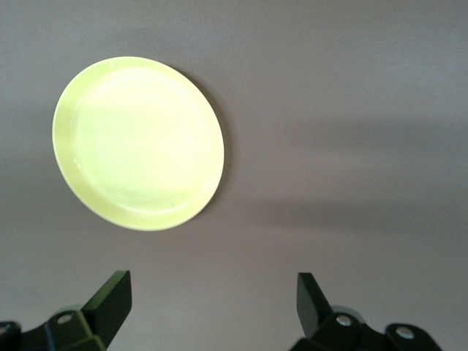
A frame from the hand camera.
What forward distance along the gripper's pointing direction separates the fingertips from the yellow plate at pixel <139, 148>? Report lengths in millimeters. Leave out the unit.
154

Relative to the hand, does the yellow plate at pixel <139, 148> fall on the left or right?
left

